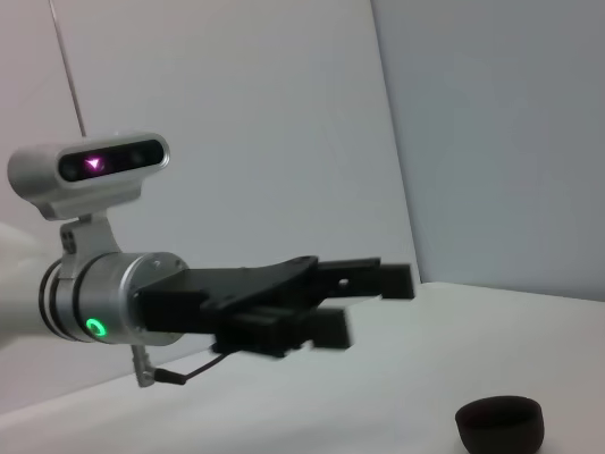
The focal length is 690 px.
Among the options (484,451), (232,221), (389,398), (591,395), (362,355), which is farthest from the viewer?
(232,221)

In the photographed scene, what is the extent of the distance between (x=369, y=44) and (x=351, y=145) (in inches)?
5.47

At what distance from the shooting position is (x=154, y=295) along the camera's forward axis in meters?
0.395

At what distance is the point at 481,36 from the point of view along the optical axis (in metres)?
0.781

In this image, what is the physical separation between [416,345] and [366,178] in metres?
0.312

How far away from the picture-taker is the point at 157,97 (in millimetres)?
806

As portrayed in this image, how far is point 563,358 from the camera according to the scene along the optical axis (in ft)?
1.862

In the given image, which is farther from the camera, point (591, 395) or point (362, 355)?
point (362, 355)

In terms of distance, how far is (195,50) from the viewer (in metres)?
0.824

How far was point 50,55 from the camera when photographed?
757 mm

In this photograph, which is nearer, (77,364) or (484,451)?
(484,451)

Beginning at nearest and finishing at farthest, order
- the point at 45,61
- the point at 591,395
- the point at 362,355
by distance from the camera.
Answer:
the point at 591,395 → the point at 362,355 → the point at 45,61

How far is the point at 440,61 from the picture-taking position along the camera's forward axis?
0.846 metres

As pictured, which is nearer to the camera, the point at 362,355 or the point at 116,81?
the point at 362,355

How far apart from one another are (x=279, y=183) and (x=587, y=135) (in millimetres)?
366

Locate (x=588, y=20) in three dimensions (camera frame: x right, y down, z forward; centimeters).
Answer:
(27.5, -19.8, 66.3)

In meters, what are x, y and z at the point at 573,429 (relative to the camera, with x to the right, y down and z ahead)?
(0.173, 0.130, 0.438)

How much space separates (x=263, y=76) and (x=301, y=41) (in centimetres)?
7.1

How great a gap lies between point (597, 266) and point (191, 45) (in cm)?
52.0

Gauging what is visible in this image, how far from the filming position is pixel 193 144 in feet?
2.705

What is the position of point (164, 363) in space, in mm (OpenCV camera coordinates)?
(-162, 161, 810)

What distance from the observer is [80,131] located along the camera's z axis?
77.2 centimetres

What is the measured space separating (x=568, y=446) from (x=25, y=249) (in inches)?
14.87
